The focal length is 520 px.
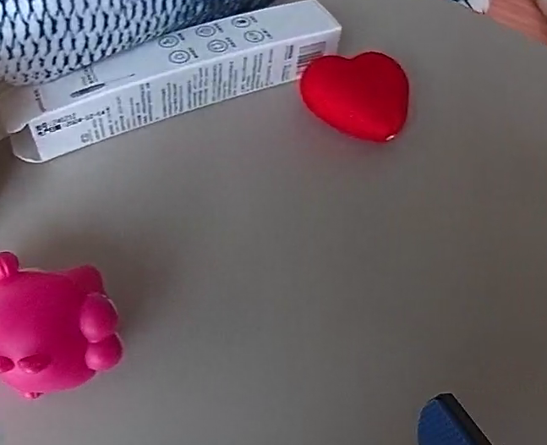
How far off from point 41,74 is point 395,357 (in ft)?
0.535

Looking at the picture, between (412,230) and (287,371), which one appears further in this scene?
(412,230)

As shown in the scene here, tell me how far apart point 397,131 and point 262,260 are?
0.261 feet

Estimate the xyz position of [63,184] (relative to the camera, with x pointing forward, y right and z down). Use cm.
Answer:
(19.4, -8.2, -1.6)

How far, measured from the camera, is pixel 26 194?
0.621 ft

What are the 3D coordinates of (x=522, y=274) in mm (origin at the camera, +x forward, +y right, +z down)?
(195, 102, 19)

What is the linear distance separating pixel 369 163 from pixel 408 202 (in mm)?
23

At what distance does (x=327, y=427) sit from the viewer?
15.5cm

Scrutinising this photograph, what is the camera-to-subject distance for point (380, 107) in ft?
0.683

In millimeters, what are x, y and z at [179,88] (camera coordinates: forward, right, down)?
(204, -37, -55)

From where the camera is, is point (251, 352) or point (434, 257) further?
point (434, 257)

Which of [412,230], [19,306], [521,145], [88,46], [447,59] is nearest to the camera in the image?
[19,306]

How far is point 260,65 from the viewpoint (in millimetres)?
217

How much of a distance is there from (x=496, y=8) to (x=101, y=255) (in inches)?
34.31

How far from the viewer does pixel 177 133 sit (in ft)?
0.698

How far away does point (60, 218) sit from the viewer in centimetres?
18.5

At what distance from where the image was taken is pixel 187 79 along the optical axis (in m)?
0.203

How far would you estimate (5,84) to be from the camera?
0.173m

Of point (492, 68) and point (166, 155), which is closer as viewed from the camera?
point (166, 155)

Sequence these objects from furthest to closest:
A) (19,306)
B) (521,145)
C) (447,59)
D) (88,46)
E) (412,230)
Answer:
(447,59)
(521,145)
(412,230)
(88,46)
(19,306)

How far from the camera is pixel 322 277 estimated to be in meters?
0.184

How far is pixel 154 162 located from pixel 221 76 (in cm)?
4.6

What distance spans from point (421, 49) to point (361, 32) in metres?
0.033
